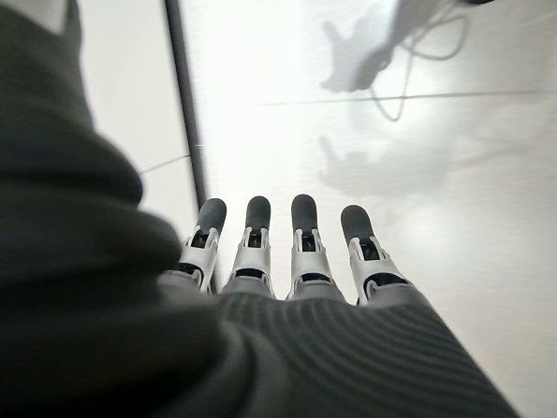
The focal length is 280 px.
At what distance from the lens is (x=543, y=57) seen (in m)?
0.436

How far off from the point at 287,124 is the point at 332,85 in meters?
0.116

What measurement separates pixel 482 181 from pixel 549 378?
49.1cm

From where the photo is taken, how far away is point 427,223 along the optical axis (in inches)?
23.29

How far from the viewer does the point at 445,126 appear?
0.517 meters

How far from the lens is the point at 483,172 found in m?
0.523

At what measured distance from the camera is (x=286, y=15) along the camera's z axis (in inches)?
20.39

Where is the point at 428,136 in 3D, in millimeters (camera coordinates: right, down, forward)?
(274, -134, 532)

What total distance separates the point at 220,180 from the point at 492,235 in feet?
1.911

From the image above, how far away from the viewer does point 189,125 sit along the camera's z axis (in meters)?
0.646

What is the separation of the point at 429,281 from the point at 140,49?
0.757 m

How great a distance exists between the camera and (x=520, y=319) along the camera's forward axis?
59.9 centimetres

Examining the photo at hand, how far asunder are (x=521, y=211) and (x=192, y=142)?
0.680 metres

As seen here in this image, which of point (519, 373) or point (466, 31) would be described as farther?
point (519, 373)

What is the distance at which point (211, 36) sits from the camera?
0.564m

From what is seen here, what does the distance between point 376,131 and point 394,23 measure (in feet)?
0.583

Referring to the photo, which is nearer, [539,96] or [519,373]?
[539,96]

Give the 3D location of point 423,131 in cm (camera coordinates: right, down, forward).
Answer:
(26.5, -14.3, 53.2)

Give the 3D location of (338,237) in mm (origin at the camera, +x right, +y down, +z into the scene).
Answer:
(138, 65, 658)

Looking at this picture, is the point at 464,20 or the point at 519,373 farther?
the point at 519,373

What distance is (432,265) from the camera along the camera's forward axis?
62.0 cm
